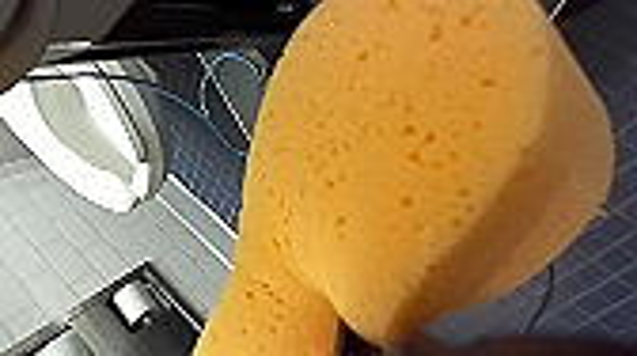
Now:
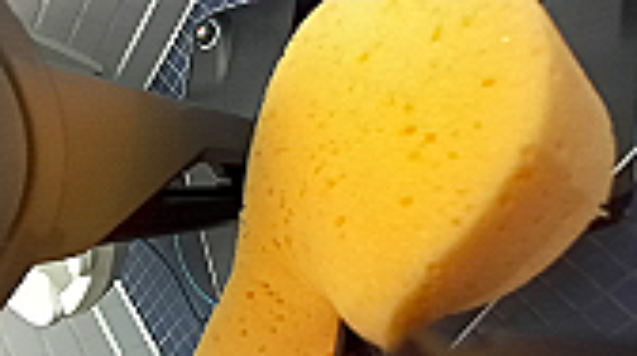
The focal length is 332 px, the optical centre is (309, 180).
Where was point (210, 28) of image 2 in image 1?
out of view
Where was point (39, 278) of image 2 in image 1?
[110, 176]
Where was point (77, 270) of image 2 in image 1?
[135, 158]
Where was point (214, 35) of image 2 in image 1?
out of view
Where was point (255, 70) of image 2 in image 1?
out of view
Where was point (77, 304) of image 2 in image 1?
[146, 192]
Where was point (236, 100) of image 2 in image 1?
out of view
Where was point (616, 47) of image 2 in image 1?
out of view
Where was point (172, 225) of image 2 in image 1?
[175, 30]
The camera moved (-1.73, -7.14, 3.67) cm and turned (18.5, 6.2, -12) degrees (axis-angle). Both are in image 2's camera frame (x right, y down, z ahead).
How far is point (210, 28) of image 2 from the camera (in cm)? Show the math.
Same point in image 1: out of view, so can't triangulate
Estimated depth ~ 60.8 cm
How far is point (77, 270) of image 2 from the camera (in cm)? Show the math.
Same point in image 1: (135, 158)
Lens distortion: small
Without the rotation = (135, 158) rotated by (-18.5, -6.2, 12) degrees = (81, 225)
Disparity in y = 225 - 270 = -45 px
Pixels from centre = 225 - 180 = 45 px
Depth = (focal length * move down - pixels from centre * move ahead) / disparity = (332 * (-7.14) - 45 * 3.67) / (-45) = (-2370.48 - 165.15) / (-45) = -2535.63 / (-45) = 56.3 cm
